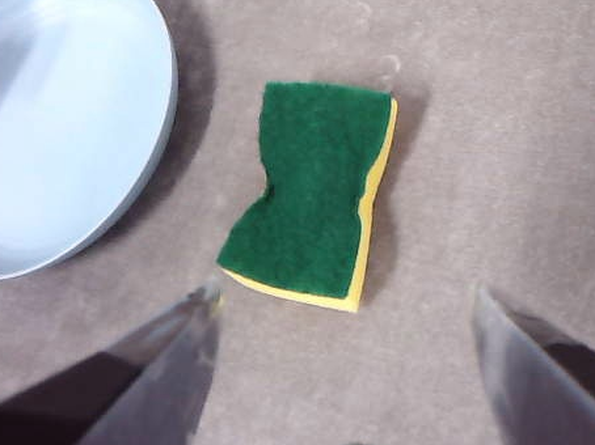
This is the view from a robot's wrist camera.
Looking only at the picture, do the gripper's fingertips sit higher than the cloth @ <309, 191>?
No.
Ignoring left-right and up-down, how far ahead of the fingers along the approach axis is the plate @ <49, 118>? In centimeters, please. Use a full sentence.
Only counting the approach direction, the plate @ <49, 118> is forward of the fingertip plane by 24.8 centimeters.
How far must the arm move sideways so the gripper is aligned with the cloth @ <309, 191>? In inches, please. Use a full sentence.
The lateral shift required before the jaws line up with the cloth @ <309, 191> is 0.7 inches to the left.
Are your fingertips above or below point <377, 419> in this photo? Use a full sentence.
The fingertips appear above point <377, 419> in the photo.
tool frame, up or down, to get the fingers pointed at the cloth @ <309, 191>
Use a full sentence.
In the end effector's frame, the vertical direction toward the cloth @ <309, 191> is down.
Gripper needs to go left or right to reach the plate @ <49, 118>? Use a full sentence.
The side of the gripper that the plate @ <49, 118> is on is the left.
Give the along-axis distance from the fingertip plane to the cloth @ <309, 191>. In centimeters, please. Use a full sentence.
The remaining forward travel before the fingers are even with the cloth @ <309, 191> is 14.1 centimeters.
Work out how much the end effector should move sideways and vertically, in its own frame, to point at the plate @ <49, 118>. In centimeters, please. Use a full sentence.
To line the gripper up with the plate @ <49, 118> in its own frame, it should move 18.8 centimeters to the left and 2.5 centimeters down.
